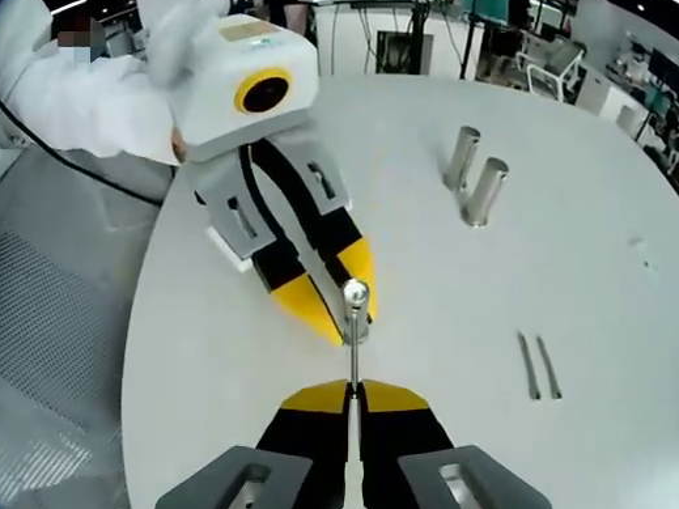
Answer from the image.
What's the depth to the point at [387, 267]? -> around 0.206 m
The point at [484, 412] farther than the point at [183, 94] by? -> around 0.048 m
is the point at [126, 210] nearer to camera compared to the point at [291, 308]
Answer yes or no. -> no
Calculate the distance from the point at [484, 412] to the point at [291, 308]. -> around 0.140 m
What's the camera depth reading for the held pin located at [355, 293]? -> around 0.126 m
Estimate the true distance between the point at [387, 267] and the held pin located at [355, 293]. -> around 0.085 m
How far off is the point at [543, 406] from whoever took this picture? -> around 0.135 m
Depth of the point at [266, 124] from the viewer? -> around 0.130 m
